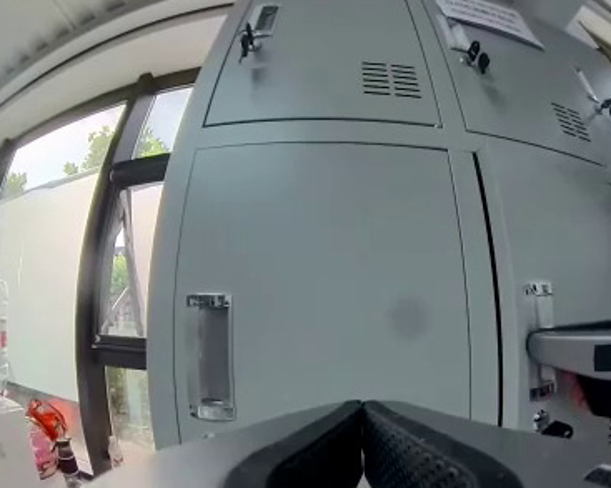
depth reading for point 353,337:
18.6 cm
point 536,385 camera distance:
14.8 cm
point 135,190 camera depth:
118.5 cm
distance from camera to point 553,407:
13.7 cm
